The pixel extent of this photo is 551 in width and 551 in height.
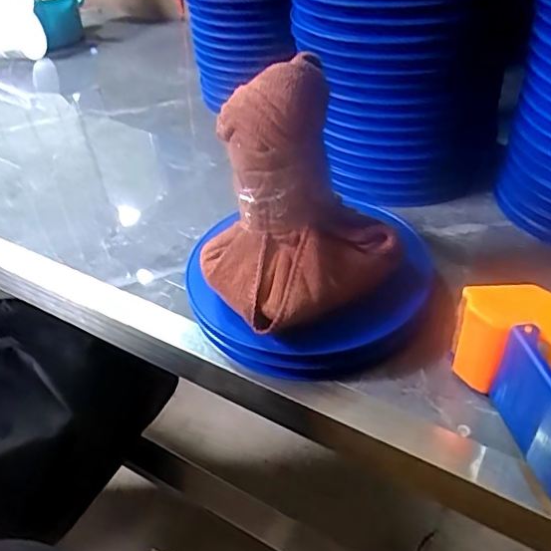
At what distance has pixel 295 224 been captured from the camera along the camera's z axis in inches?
13.51

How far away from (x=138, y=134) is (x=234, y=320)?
376mm

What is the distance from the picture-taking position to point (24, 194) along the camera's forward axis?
0.55m

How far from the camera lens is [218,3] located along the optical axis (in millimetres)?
600

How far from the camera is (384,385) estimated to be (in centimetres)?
34.5

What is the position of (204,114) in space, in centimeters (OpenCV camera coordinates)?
(-8.5, -19.3, 66.4)

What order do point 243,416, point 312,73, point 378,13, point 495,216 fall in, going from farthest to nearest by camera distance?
point 243,416, point 495,216, point 378,13, point 312,73

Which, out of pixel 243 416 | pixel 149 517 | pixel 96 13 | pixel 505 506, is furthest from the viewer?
pixel 96 13

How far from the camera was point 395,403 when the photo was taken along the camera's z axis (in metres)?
0.34

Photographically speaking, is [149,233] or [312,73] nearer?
[312,73]

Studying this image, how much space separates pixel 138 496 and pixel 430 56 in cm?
67.3

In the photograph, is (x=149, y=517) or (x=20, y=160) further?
(x=149, y=517)

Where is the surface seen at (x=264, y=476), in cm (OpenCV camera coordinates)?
(-1.6, 29.2, 80.1)

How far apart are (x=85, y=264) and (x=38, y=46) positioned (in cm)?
57.4

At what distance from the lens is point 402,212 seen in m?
0.49

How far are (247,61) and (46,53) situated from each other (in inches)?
18.15

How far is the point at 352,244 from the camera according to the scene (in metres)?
0.36

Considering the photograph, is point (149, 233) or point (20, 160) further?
point (20, 160)

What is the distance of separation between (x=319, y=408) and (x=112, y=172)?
0.38m

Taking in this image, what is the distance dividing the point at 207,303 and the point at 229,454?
0.53 m

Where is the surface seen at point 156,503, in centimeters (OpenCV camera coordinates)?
(-16.5, 31.8, 76.8)

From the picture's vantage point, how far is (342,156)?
0.49 m

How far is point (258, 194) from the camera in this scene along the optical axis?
338 mm
